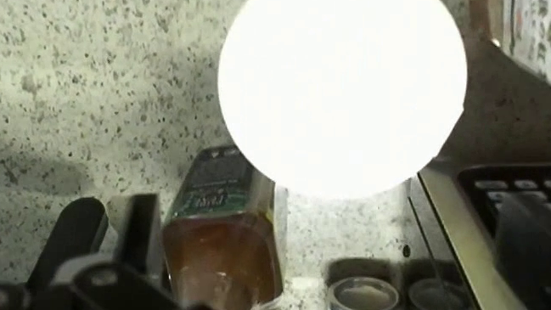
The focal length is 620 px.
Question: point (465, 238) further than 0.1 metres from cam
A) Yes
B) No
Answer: A)

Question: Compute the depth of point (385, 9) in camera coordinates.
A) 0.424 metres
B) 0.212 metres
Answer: B)

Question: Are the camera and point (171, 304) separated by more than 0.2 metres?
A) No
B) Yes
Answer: A)

